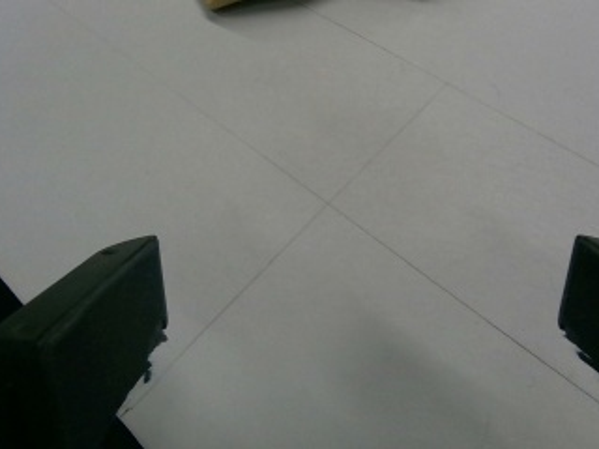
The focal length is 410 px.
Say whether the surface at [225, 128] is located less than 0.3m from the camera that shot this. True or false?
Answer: True
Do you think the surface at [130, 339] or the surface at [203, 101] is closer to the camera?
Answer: The surface at [130, 339] sits closer.
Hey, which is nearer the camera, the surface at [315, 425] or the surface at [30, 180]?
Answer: That's the surface at [315, 425].
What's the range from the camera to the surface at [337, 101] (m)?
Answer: The depth is 0.200m.
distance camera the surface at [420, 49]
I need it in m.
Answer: About 0.214m from the camera.
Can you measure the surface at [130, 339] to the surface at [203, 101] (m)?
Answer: Close to 0.155m.
